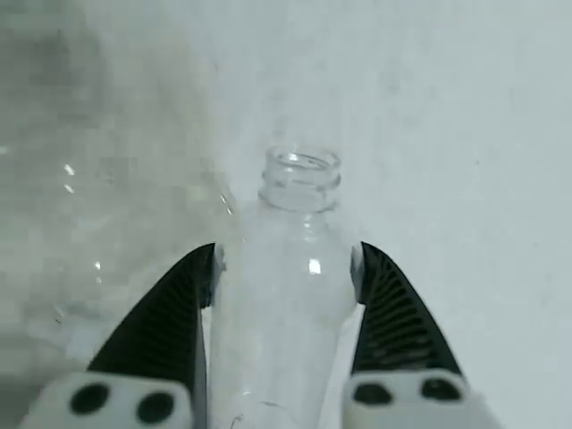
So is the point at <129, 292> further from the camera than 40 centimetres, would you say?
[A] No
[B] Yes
[A]
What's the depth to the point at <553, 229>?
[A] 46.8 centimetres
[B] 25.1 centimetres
[B]
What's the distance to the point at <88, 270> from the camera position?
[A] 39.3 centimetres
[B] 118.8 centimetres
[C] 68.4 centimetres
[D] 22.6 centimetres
[D]
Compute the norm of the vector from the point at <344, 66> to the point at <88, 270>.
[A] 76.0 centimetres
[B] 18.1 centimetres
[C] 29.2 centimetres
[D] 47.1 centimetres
[B]
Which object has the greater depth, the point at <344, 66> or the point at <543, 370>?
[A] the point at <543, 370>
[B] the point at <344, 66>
[A]
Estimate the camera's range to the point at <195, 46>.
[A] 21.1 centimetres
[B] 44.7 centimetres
[A]
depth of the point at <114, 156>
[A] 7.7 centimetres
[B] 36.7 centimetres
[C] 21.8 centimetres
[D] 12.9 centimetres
[C]
